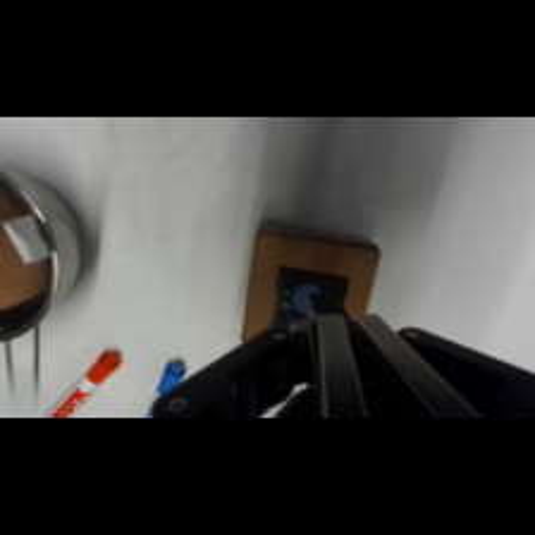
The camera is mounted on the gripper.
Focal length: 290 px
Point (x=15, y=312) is 37 millimeters above the tabletop.
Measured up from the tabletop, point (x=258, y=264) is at 38 millimeters.
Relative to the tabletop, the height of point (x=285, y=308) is 38 millimeters.
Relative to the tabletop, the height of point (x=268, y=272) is 38 millimeters.
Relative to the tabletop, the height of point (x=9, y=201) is 44 millimeters.
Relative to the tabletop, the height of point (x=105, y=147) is 0 millimeters.
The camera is 231 millimeters above the tabletop.
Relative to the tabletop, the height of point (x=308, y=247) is 37 millimeters.
